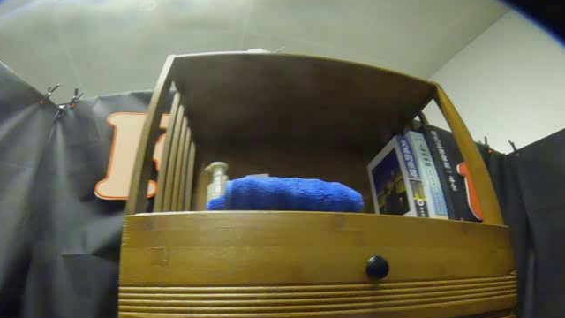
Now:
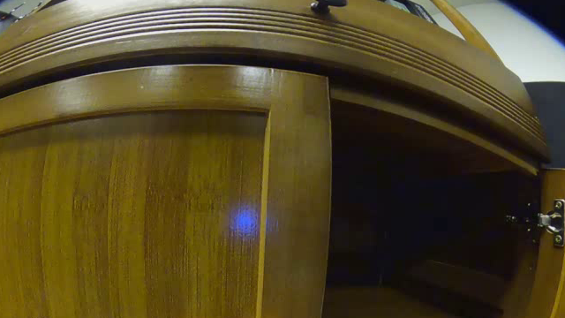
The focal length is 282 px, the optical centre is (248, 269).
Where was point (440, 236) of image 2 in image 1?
out of view
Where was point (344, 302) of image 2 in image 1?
out of view
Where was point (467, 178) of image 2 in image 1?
out of view
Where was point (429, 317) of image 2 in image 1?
out of view
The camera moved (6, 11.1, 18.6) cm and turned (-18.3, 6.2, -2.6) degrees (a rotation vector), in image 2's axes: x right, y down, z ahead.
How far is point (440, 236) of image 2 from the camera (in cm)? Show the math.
Match in image 1: out of view, so can't triangulate
Depth by eye ~ 32.6 cm
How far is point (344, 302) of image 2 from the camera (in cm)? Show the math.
Match in image 1: out of view, so can't triangulate
Depth by eye ~ 36.5 cm
